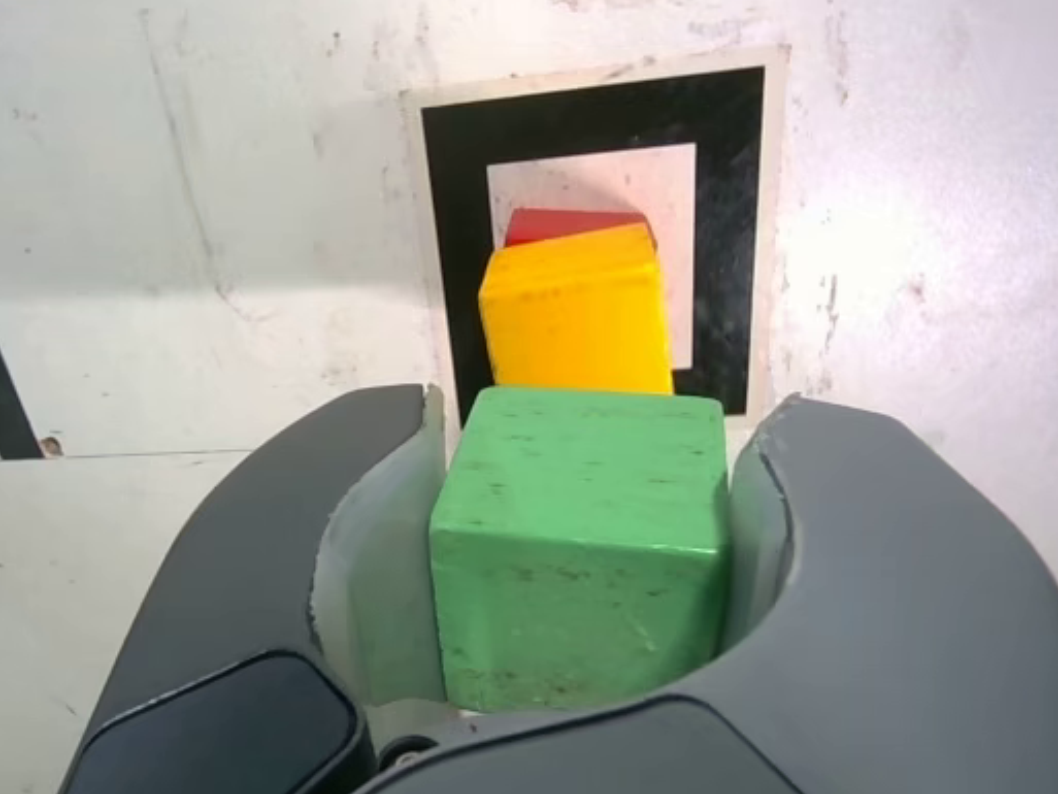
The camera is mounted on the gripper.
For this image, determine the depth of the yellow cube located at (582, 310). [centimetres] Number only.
18.1
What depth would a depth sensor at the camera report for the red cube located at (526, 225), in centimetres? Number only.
22.9
